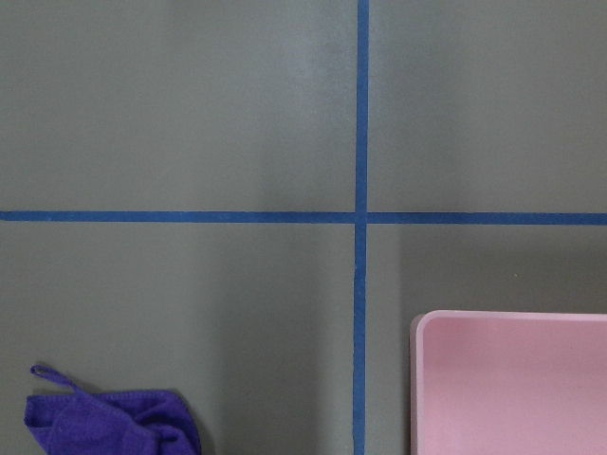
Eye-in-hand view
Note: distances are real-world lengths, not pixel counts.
Kindly provide the distance between the point at [177, 245] and the point at [64, 139]. Tell me briefly.
~153 millimetres
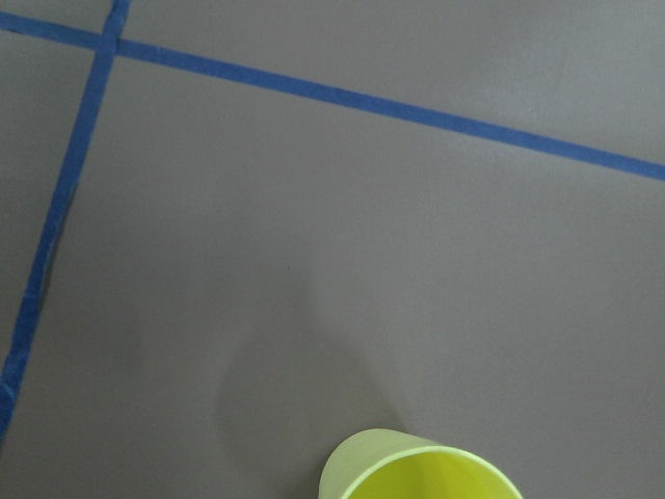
Kindly provide the distance between the point at [432, 294] and the point at [105, 17]. Tell me briefly.
~228 millimetres
